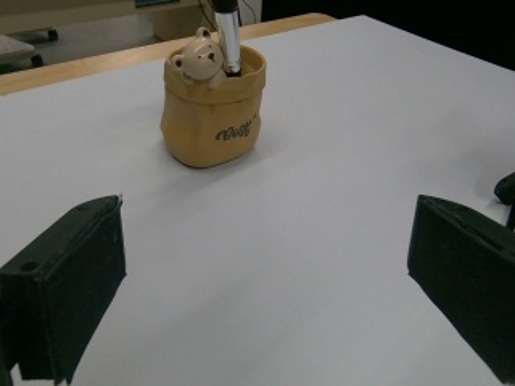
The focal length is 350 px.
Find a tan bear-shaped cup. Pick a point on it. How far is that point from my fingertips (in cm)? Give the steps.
Where the fingertips would meet: pixel (260, 216), depth ≈ 11.4 cm
Tan bear-shaped cup: pixel (211, 100), depth ≈ 24.9 cm
Ahead = object depth - fingertip depth = 24.9 - 11.4 = 13.5 cm
Right of the fingertips ≈ -2.3 cm
Down from the fingertips ≈ -7.3 cm
Straight-line distance = √(ahead² + right² + down²) = √(13.5² + (-2.3)² + (-7.3)²) = 15.5 cm
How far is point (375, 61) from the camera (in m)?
0.481
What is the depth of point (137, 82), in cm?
39.3
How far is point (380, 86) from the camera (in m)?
0.427
